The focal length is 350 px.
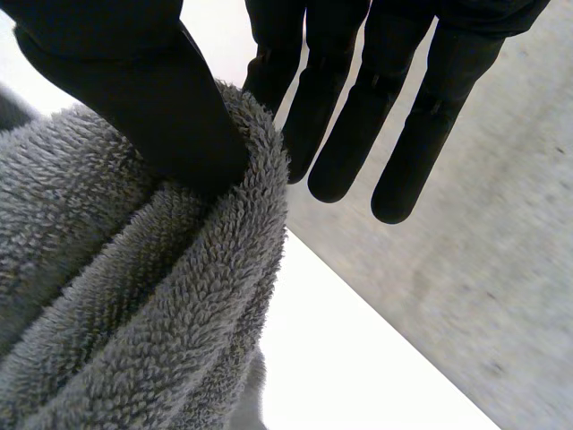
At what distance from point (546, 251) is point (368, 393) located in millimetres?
375

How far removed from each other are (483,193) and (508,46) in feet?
0.89

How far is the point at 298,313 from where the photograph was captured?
0.55m

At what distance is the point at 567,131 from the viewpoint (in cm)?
56.7

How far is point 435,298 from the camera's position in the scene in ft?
2.18

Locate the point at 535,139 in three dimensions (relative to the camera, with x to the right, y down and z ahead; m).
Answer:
(0.428, -0.123, 0.592)

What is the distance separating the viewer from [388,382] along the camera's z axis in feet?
1.69

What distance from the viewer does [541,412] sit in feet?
1.80

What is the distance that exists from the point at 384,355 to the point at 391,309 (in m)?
0.15

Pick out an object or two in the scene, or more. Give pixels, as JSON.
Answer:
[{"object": "towel", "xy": [134, 305]}]

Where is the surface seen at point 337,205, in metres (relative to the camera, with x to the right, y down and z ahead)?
(0.126, -0.015, 0.820)

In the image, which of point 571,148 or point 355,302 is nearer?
point 571,148

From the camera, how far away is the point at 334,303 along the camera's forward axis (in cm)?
65.7

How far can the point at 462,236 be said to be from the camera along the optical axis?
64.7cm

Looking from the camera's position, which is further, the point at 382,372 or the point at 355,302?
the point at 355,302

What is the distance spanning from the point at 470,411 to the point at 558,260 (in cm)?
28.3

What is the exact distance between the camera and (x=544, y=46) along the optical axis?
0.60 meters
